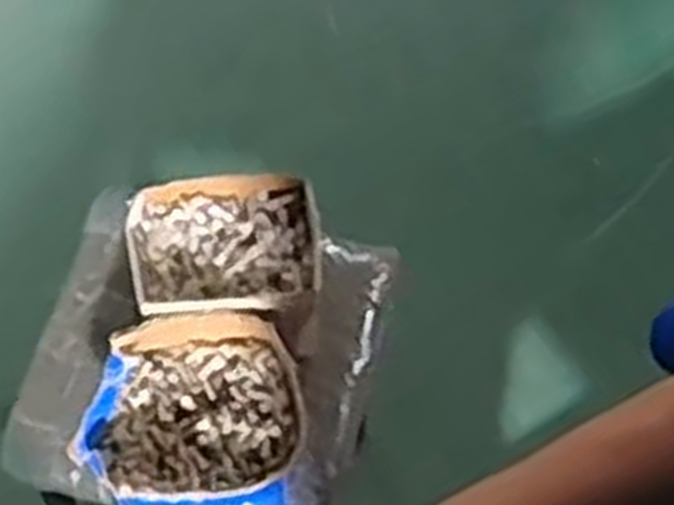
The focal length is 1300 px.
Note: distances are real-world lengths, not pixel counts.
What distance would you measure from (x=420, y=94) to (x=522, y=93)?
5.44 inches

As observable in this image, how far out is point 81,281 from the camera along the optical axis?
3.631 feet

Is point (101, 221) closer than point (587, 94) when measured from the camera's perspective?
Yes

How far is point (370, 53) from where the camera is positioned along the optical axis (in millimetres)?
1759

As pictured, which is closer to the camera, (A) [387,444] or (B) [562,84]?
(A) [387,444]

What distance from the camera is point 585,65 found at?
173.4cm

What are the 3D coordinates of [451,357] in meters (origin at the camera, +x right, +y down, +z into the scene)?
(0.137, 0.125, 1.540)

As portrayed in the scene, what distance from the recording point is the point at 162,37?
5.635ft

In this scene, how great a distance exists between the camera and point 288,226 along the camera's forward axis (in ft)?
3.324

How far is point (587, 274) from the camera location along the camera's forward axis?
1765 mm

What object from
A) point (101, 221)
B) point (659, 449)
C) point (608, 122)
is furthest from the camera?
point (608, 122)

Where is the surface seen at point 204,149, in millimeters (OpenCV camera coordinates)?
(-173, -135, 1704)

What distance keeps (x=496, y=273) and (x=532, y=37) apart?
1.064 feet

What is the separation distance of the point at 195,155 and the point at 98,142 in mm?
128

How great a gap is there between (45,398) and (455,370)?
2.019 ft

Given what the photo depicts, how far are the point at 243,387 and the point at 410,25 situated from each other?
88.5 centimetres

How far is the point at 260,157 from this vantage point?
5.729 ft

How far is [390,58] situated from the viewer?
1.758m

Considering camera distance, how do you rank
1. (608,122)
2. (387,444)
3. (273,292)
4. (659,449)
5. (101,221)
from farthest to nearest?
(608,122)
(387,444)
(101,221)
(273,292)
(659,449)

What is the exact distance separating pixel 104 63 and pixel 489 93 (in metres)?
0.509

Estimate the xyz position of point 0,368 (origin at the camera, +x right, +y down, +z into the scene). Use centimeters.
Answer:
(-38.8, 13.5, 151.2)

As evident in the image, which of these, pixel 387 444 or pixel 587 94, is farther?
pixel 587 94

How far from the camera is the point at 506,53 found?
174.8 centimetres
